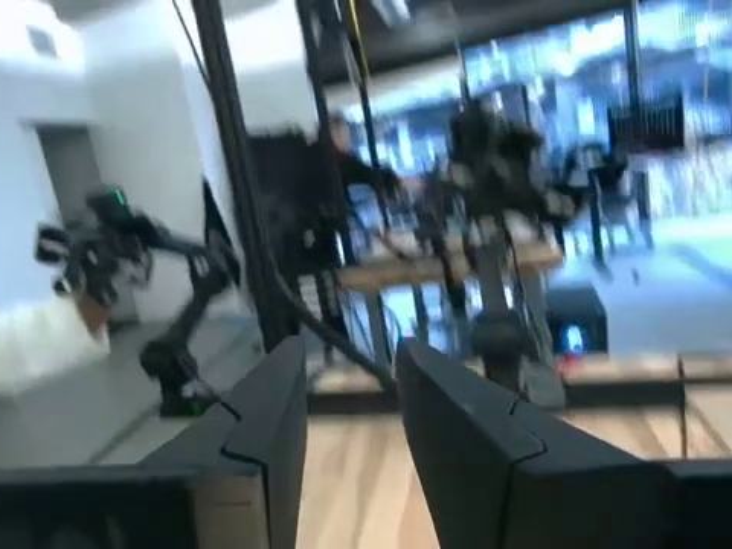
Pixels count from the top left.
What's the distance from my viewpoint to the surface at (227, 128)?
758mm.
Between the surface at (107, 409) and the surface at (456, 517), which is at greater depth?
The surface at (107, 409).
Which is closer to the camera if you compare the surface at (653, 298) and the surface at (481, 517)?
The surface at (481, 517).
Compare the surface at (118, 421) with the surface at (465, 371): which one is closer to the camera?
The surface at (465, 371).
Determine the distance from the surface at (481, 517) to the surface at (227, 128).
770mm.
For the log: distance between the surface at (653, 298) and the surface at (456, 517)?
3678mm.
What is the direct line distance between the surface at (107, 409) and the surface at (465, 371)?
3561mm.
